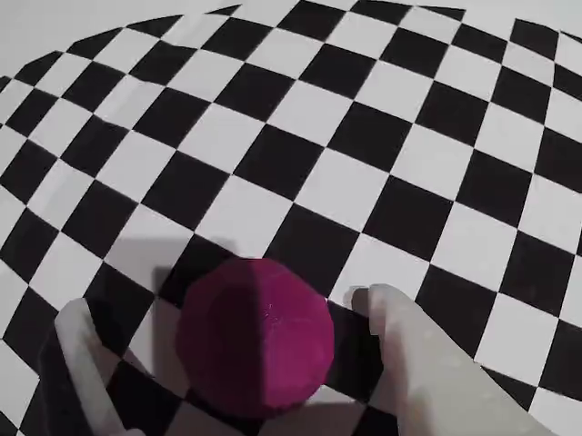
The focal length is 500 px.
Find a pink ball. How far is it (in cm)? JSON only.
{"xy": [256, 334], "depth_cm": 9.1}
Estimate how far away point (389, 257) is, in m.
0.129
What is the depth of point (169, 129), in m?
0.149
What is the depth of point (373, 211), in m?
0.136
